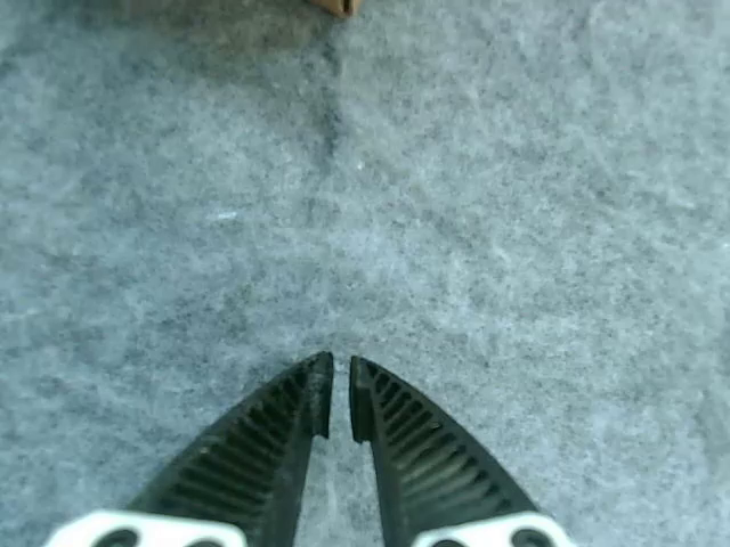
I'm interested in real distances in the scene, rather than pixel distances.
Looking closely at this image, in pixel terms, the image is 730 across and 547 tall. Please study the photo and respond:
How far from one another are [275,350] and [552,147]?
0.095 meters

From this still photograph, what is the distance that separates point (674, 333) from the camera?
142mm

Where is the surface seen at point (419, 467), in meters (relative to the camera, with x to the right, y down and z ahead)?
(0.007, 0.034, 0.090)

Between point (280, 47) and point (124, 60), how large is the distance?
4.1cm

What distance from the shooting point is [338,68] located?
0.468ft

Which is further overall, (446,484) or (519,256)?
(519,256)

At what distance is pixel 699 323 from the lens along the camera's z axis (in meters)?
0.143

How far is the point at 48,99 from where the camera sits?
0.441ft

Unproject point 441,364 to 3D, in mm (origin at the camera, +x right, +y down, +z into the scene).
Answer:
(17, 24, 135)

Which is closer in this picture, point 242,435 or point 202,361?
point 242,435

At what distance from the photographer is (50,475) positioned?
12.3 cm

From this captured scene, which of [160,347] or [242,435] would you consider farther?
[160,347]

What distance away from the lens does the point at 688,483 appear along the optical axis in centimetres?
13.8

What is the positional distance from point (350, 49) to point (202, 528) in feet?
0.402

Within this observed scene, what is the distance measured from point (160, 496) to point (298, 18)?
124 mm

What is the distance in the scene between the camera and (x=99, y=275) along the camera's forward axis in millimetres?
129

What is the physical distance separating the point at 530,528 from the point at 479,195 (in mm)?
89

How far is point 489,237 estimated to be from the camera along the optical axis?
5.54 inches

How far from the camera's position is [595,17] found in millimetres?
152

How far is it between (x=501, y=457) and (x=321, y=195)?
0.276 ft

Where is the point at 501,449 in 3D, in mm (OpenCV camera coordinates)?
(32, 46, 135)
